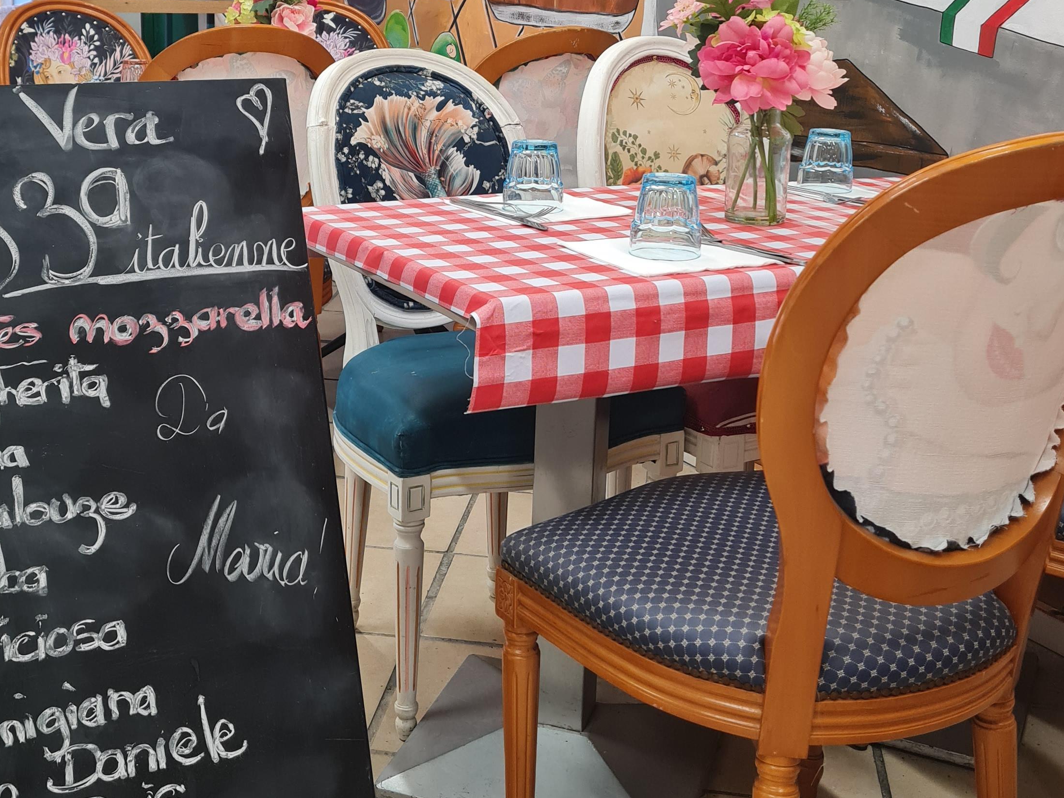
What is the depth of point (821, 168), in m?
2.28
